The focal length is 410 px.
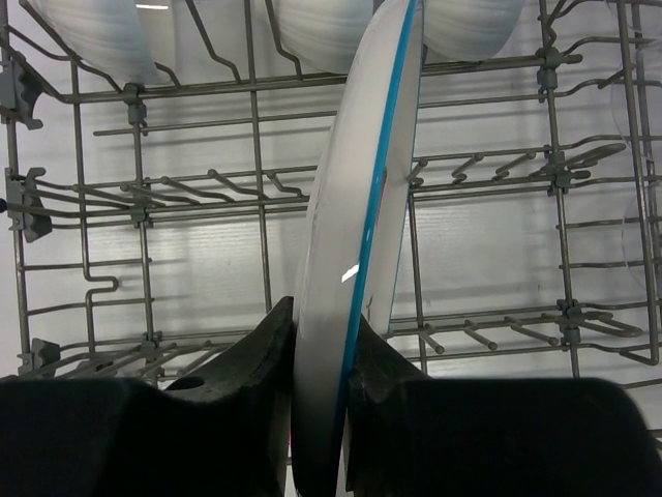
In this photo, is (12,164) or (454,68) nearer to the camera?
(12,164)

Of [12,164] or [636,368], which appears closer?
[12,164]

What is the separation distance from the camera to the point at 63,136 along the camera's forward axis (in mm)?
331

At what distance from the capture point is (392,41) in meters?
0.100

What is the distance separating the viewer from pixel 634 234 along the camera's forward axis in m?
0.315

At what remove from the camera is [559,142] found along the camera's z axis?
316mm

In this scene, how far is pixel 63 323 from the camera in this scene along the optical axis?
0.332m

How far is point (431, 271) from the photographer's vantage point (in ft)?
1.071

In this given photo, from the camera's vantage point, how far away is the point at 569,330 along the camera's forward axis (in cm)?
31.0

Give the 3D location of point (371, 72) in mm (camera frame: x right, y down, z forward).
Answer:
(9, -43, 98)

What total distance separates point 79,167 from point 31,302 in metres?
0.123

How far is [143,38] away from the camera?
0.223m

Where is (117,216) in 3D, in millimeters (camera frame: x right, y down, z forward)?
(-176, -28, 332)

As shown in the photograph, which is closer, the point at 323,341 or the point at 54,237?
the point at 323,341

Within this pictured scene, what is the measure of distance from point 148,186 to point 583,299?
1.156 feet

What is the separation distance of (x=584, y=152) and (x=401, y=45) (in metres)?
0.253

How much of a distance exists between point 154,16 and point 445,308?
323 mm

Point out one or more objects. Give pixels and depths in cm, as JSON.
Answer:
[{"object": "white plate", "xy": [353, 206], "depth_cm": 9.0}, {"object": "small white bowls", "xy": [310, 27], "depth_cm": 23.1}]
